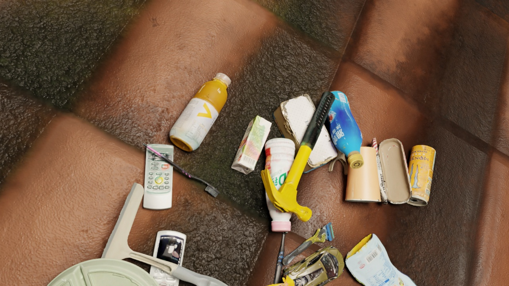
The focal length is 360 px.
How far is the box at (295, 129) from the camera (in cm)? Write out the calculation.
Edge pixels: (287, 100), (321, 165)
Physical size ≈ 17.2 cm
Size in pixels = √((321 - 287)² + (165 - 100)²) = 73 px
Depth = focal length · physical size / size in pixels = 360 · 17.2 / 73 = 84.8 cm
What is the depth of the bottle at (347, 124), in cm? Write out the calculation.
Edge pixels: (330, 91), (361, 167)
Physical size ≈ 18.5 cm
Size in pixels = √((361 - 330)² + (167 - 91)²) = 82 px
Depth = focal length · physical size / size in pixels = 360 · 18.5 / 82 = 81.2 cm
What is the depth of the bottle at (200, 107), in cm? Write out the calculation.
Edge pixels: (226, 75), (177, 147)
Physical size ≈ 18.8 cm
Size in pixels = √((226 - 177)² + (147 - 75)²) = 87 px
Depth = focal length · physical size / size in pixels = 360 · 18.8 / 87 = 77.8 cm
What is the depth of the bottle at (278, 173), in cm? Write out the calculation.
Edge pixels: (279, 137), (279, 231)
Physical size ≈ 20.4 cm
Size in pixels = 231 - 137 = 94 px
Depth = focal length · physical size / size in pixels = 360 · 20.4 / 94 = 78.1 cm
